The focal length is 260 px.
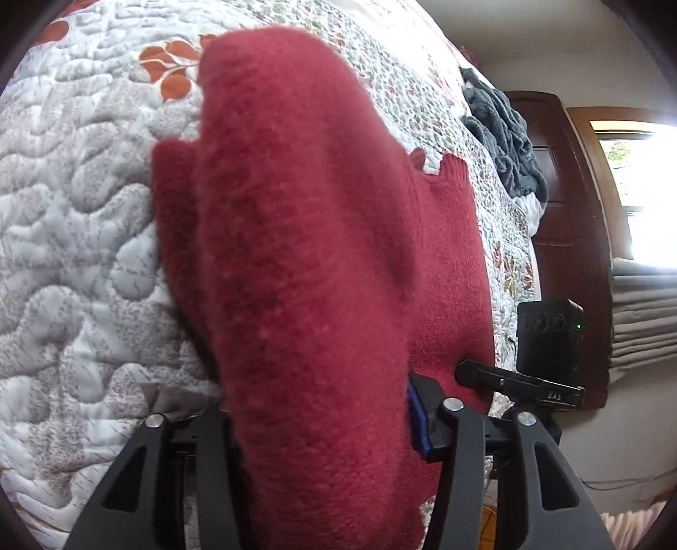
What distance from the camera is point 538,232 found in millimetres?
893

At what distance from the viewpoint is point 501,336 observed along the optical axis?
51.1 centimetres

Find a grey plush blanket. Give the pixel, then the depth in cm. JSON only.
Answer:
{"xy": [504, 136], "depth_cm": 61.9}

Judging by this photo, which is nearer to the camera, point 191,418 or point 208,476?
point 208,476

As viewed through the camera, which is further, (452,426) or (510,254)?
(510,254)

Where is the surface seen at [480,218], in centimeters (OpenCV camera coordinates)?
(27.2, -13.2, 42.8)

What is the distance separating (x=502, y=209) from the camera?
579 millimetres

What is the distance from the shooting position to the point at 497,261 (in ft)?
1.552

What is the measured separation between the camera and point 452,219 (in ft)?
0.578

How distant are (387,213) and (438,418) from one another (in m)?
0.069

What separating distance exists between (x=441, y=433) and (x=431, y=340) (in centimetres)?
7.4

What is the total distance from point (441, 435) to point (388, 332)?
1.52 inches

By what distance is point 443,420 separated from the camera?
0.074 metres

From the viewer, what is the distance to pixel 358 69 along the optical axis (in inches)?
7.91

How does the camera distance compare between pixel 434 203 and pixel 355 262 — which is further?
pixel 434 203

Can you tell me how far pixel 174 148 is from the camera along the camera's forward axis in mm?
72

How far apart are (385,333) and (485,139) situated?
625mm

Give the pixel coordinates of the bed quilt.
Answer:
[76, 220]

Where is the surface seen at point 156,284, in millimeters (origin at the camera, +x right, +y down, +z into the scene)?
(-64, -1, 75)
